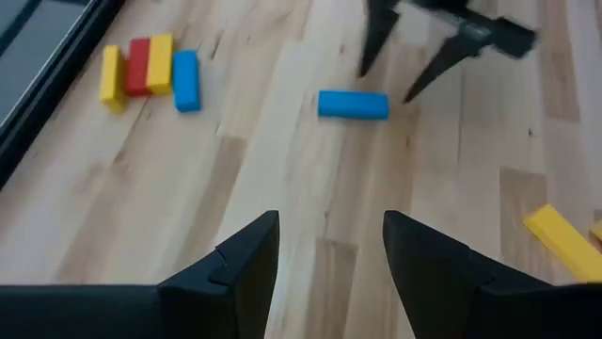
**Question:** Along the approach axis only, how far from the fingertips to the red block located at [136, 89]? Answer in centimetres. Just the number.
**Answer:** 25.2

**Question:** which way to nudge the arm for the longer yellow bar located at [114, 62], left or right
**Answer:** left

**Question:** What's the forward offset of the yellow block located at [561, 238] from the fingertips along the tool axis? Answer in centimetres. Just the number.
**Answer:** 13.9

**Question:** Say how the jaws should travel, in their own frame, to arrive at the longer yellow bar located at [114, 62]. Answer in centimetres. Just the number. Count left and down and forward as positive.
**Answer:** +22.1, -5.5, +25.8

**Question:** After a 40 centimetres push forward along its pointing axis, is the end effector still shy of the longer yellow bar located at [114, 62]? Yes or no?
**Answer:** no

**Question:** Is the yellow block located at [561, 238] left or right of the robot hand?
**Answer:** right

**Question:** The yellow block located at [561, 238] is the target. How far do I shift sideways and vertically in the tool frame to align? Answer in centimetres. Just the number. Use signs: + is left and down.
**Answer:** -22.1, +9.4

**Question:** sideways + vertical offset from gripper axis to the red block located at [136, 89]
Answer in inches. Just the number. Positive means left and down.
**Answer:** +7.8, -1.0

